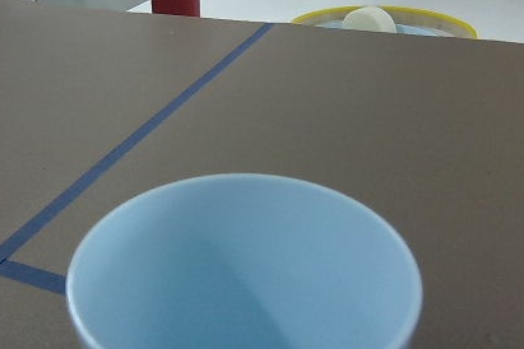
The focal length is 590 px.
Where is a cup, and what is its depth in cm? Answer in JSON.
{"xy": [219, 288], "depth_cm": 17.5}
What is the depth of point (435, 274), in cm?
25.3
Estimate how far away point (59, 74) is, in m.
0.50
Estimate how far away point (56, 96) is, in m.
0.46
